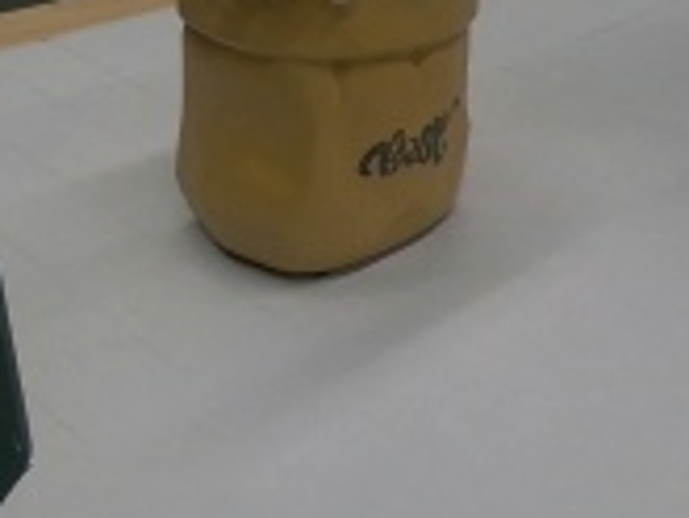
> Could you estimate how far point x=453, y=394 is from the camera? Reply in plain English.
In this image, the depth of point x=453, y=394 is roughly 20.8cm.
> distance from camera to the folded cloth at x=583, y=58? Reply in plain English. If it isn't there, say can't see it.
can't see it
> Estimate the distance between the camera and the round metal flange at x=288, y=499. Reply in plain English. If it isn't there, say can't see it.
can't see it
> Where in the image can you see the pot? If it isn't there, say can't see it.
x=323, y=98
